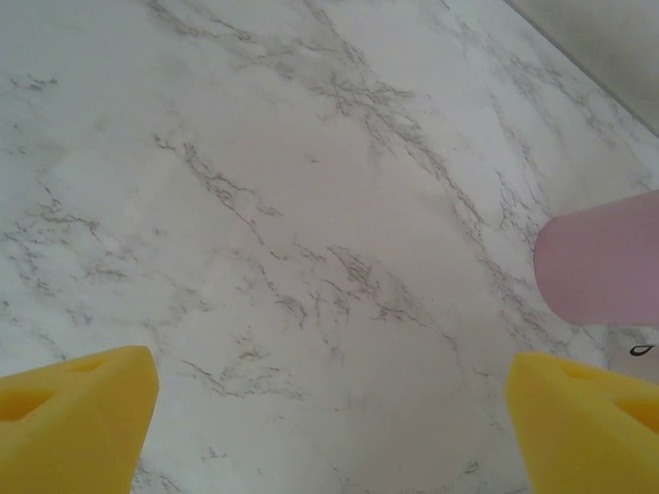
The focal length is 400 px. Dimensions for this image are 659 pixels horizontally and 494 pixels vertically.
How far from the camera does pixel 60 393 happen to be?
0.069 m

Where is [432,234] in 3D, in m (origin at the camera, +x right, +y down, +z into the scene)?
(0.087, -0.010, 0.331)

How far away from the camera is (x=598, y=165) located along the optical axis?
426 mm

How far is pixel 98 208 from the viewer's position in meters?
0.243

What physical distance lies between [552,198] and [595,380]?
0.366 metres

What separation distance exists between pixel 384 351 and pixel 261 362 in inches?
3.64

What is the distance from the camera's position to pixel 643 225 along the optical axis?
289 mm

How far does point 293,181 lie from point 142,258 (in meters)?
0.115

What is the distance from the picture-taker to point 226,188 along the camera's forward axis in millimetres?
274

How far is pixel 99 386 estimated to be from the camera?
73 millimetres

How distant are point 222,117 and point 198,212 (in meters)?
0.071

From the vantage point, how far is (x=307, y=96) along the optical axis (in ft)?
1.014

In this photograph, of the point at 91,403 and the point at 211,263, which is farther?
the point at 211,263

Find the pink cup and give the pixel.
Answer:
[603, 270]

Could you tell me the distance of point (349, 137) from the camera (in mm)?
317

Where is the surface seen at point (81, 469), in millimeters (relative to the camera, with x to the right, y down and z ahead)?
(-43, 39, 69)

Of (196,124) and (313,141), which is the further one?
(313,141)

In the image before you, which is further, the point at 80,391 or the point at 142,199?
the point at 142,199
